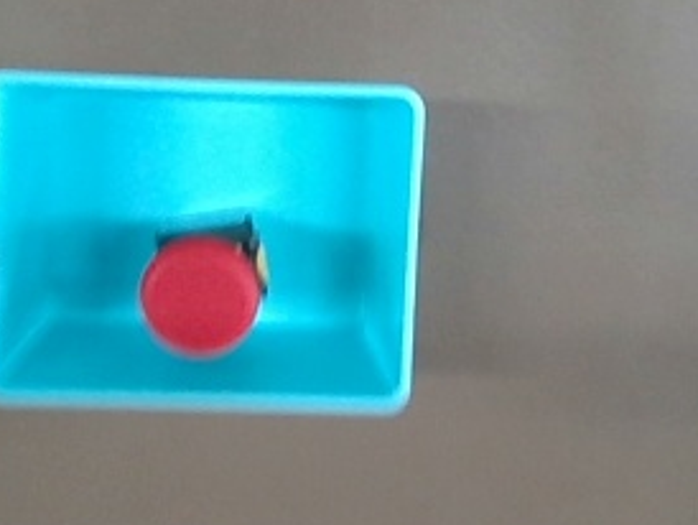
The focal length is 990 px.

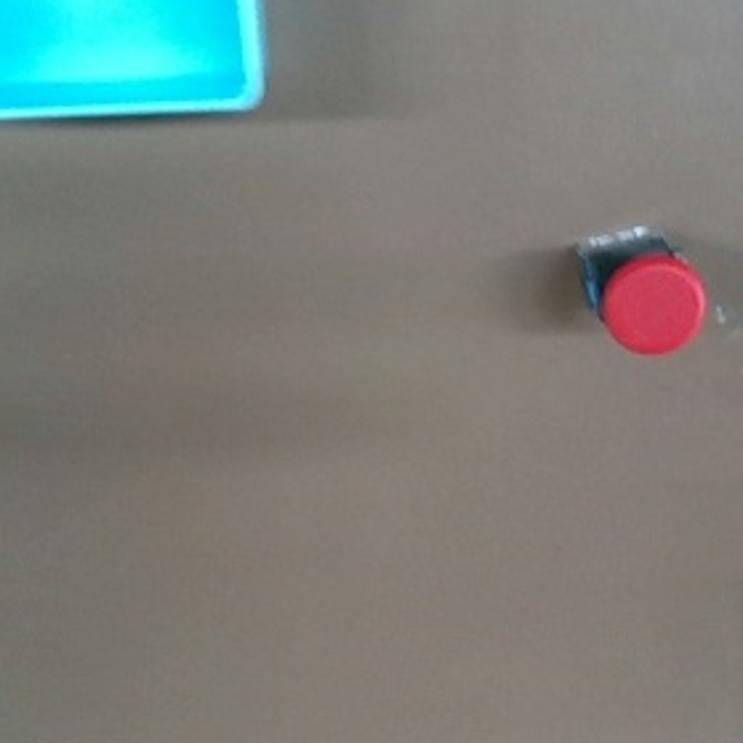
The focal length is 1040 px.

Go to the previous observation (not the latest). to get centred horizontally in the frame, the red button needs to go right.
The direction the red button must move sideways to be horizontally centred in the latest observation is left.
